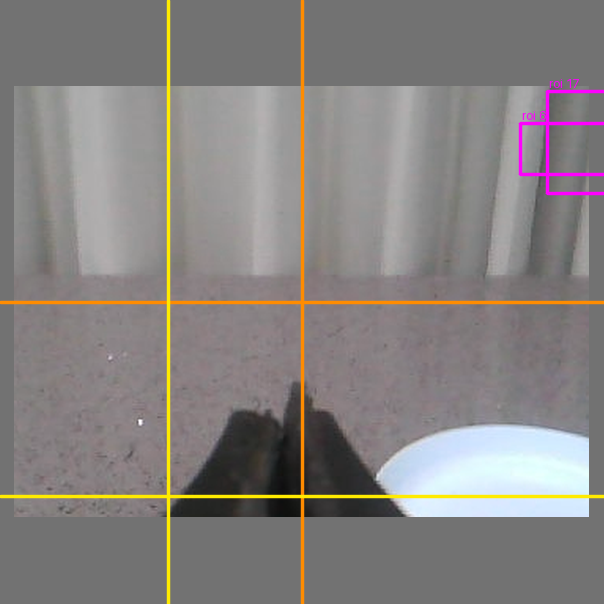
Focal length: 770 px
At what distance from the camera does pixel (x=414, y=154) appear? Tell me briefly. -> The z-distance from the camera to pixel (x=414, y=154) is 731 mm.
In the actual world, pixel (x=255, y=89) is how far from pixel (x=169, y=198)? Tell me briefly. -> The segment joining pixel (x=255, y=89) and pixel (x=169, y=198) has a length of 138 mm.
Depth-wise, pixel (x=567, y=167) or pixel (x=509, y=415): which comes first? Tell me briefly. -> Between pixel (x=567, y=167) and pixel (x=509, y=415), the one closer to the camera is pixel (x=509, y=415).
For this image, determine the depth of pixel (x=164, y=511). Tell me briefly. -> Pixel (x=164, y=511) lies at roughly 437 mm from the camera.
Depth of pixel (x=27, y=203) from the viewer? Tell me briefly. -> Pixel (x=27, y=203) appears at a camera distance of 762 mm.
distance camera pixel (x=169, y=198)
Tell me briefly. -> Relative to the camera, pixel (x=169, y=198) sits at a depth of 760 mm.
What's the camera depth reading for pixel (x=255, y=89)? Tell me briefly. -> The camera sees pixel (x=255, y=89) at a depth of 710 mm.
